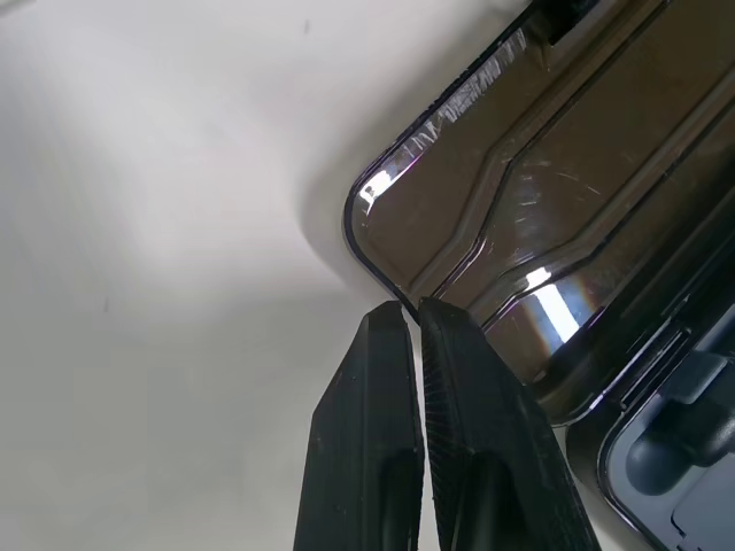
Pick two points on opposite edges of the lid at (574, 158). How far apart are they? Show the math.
Actual span ≈ 7.5 cm
Edge pixels: (464, 74), (673, 234)
Span in pixels = √((673 - 464)² + (234 - 74)²) = 263 px
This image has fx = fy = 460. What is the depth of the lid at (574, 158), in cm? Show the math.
Distance from the camera = focal length × actual span / span in pixels = 460 × 7.5 / 263 = 13.1 cm
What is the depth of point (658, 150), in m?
0.128
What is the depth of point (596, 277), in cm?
12.7
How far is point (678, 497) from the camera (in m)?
0.118
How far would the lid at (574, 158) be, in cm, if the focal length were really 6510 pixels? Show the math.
Distance from the camera = focal length × actual span / span in pixels = 6510 × 7.5 / 263 = 185.6 cm
